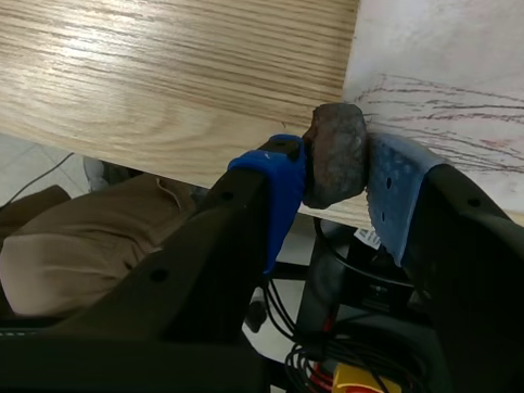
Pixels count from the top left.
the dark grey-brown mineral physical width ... 2.0 centimeters
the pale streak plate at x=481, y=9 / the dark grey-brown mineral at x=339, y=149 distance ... 5.9 centimeters
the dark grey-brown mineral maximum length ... 3.4 centimeters
